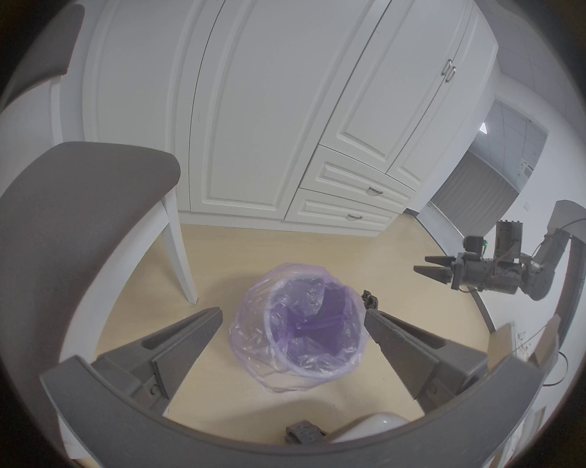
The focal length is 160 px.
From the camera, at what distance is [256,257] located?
2.093 feet

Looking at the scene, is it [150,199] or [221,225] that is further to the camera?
[221,225]

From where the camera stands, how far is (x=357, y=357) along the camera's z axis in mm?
253

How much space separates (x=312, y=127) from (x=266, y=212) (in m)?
0.380

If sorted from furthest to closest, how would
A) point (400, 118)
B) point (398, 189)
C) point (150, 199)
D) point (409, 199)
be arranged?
1. point (409, 199)
2. point (398, 189)
3. point (400, 118)
4. point (150, 199)

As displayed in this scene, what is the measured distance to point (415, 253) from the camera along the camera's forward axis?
1256 millimetres

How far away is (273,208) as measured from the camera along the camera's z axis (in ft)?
2.189

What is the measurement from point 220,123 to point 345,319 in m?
0.606

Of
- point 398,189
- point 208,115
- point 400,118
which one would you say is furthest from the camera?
point 398,189

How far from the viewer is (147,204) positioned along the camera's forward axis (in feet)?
0.376

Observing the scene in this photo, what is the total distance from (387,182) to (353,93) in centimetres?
46.6

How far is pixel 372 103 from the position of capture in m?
0.404

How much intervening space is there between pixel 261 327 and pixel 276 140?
50.5 centimetres

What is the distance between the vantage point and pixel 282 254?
2.293 feet

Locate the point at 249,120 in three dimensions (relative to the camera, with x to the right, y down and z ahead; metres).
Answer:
(-0.122, -0.328, 0.386)

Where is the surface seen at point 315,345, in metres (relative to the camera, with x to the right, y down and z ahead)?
(0.047, 0.221, 0.277)

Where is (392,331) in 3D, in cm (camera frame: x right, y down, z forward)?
(4.8, 4.6, 6.1)

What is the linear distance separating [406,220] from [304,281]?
2.102 meters

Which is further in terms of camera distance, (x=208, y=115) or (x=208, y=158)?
(x=208, y=158)

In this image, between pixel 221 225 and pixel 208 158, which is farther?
pixel 221 225

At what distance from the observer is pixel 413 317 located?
0.700 m

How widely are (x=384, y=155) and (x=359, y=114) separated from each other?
24.1cm

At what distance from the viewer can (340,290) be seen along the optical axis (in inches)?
14.46
